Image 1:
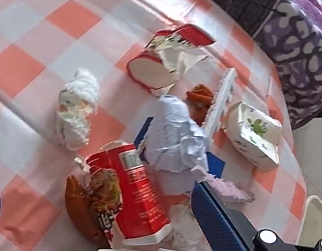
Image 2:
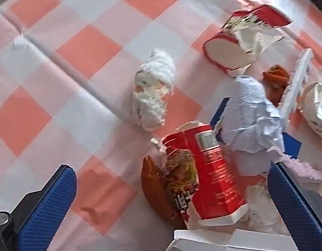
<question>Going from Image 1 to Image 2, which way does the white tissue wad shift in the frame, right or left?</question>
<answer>Right</answer>
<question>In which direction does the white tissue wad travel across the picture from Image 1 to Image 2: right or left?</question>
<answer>Right</answer>
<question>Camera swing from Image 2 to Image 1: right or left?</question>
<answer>Right</answer>
